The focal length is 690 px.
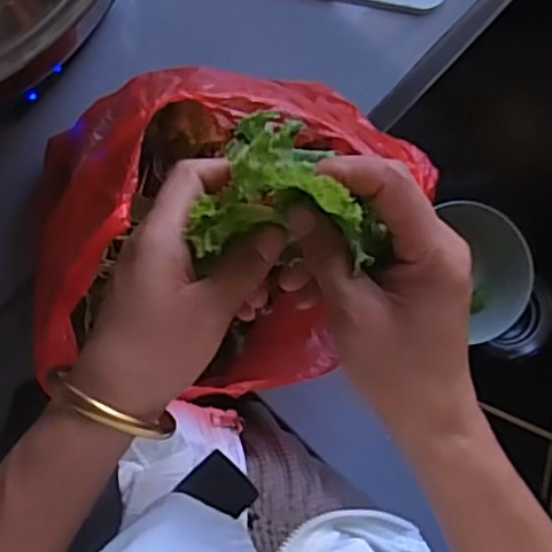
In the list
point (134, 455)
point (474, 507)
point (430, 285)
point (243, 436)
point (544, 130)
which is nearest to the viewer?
point (430, 285)

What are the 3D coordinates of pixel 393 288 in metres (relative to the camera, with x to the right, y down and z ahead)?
(0.045, 0.004, 0.280)

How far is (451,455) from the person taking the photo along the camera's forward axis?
0.961ft

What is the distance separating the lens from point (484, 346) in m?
0.846

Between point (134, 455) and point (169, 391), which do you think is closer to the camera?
point (169, 391)

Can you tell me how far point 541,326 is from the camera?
0.847 meters

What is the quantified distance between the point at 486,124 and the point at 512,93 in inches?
2.37

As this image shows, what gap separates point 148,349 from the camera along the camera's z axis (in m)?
0.275

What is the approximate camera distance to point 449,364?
0.942 feet

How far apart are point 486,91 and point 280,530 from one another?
70.8cm

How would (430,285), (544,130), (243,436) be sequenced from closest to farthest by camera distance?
(430,285) → (243,436) → (544,130)

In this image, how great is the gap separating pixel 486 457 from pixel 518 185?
0.713 m

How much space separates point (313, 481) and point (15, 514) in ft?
0.721

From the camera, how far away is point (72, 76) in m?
0.551

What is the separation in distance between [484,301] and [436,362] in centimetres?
56.0

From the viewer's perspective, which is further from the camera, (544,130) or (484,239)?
(544,130)

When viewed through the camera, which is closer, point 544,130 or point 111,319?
point 111,319

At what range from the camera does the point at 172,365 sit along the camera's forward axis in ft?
0.922

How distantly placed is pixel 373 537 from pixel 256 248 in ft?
0.723

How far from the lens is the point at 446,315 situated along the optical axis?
279 millimetres

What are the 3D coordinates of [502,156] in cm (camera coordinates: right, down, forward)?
(29.6, -16.0, 95.0)

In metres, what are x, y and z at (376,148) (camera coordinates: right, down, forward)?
(0.062, -0.079, 0.434)

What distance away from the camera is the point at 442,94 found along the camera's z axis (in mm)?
976
